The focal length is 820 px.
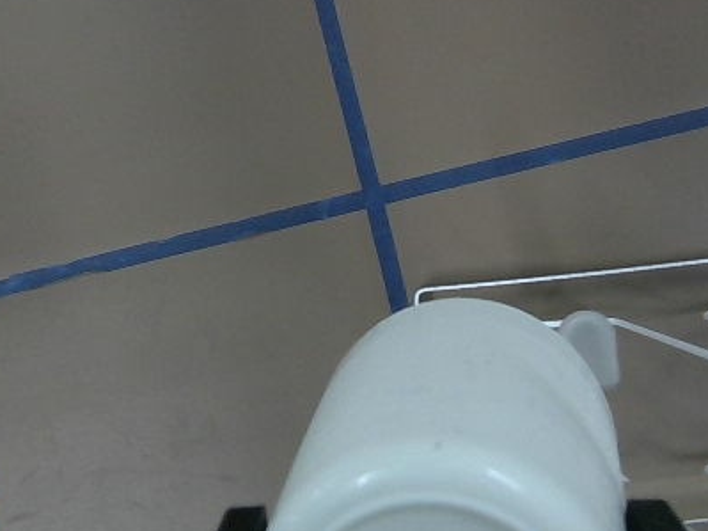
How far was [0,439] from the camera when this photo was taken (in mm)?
440

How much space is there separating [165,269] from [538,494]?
1.114 feet

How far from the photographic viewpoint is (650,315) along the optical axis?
417 mm

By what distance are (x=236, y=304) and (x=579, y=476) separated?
0.32 meters

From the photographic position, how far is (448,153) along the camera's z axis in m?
0.42

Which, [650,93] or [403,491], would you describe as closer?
[403,491]

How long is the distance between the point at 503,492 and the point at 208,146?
1.119 feet

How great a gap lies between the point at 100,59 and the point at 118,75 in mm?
13

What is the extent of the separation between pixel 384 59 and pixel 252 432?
0.21 m

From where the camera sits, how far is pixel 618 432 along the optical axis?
0.42m

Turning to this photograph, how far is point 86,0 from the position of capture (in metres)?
0.43

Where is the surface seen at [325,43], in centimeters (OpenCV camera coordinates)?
(-1.5, -11.6, 42.6)

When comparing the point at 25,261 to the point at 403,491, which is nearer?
the point at 403,491

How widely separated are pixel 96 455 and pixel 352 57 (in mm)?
246

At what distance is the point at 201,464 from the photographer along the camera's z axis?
0.43 m

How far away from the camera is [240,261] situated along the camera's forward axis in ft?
1.41

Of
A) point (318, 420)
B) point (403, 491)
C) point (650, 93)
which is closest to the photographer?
point (403, 491)

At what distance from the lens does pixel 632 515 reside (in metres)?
0.15

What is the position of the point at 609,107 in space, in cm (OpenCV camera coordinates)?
(13.2, -8.2, 41.7)

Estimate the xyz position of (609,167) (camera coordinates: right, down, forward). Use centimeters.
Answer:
(13.2, -5.0, 41.7)

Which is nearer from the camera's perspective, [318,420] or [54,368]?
[318,420]

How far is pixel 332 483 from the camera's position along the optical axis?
0.12 metres

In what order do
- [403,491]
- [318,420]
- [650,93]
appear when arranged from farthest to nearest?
[650,93] > [318,420] > [403,491]
